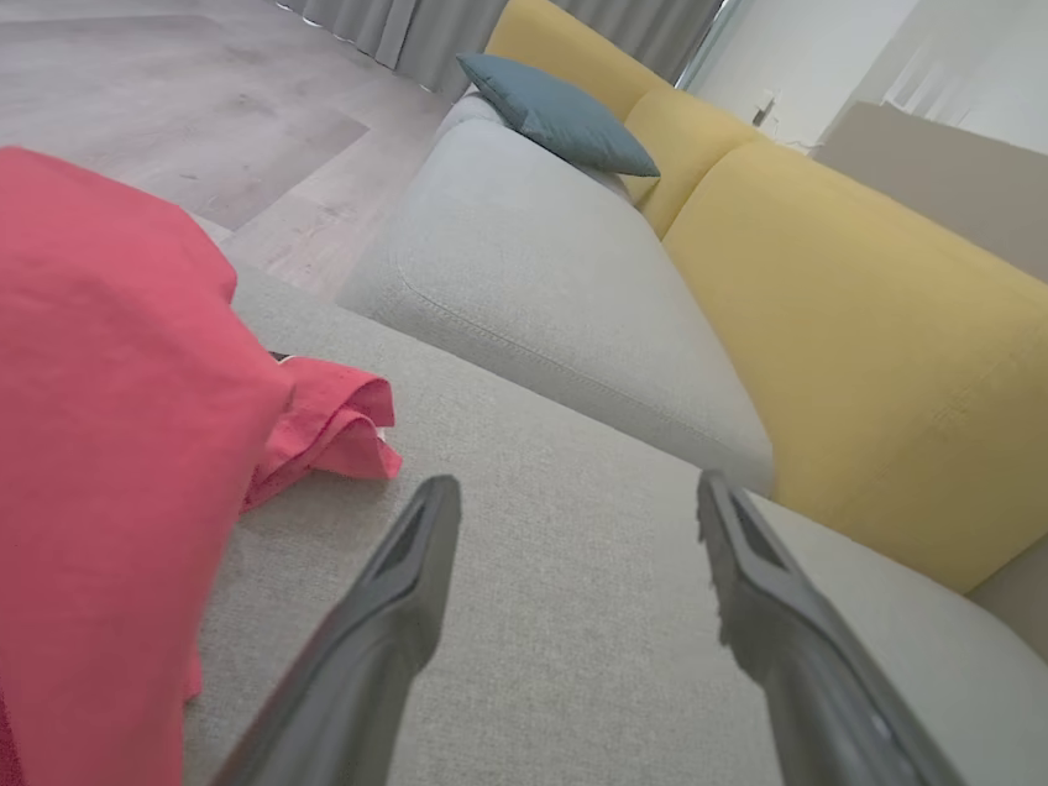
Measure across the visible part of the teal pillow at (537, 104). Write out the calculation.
Real size ≈ 65.9 cm
Edges: (457, 57), (659, 175)
Size in the image = √((659 − 457)² + (175 − 57)²) = 234 px
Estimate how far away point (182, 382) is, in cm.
13.9
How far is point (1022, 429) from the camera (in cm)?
67.0
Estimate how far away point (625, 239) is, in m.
1.15
